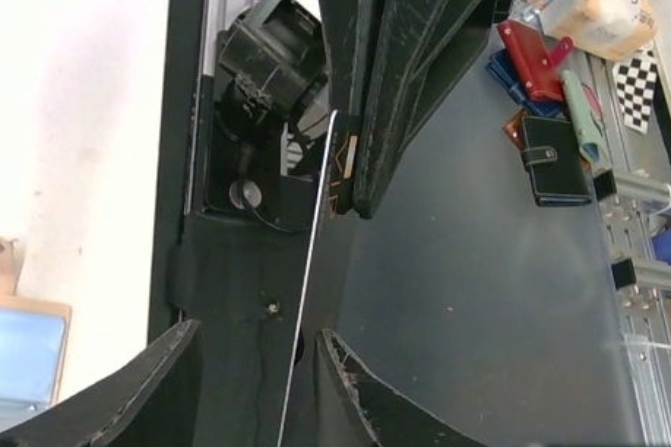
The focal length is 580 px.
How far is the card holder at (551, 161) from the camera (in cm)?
68.2
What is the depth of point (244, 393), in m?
0.466
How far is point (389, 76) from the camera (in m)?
0.148
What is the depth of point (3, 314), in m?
0.414
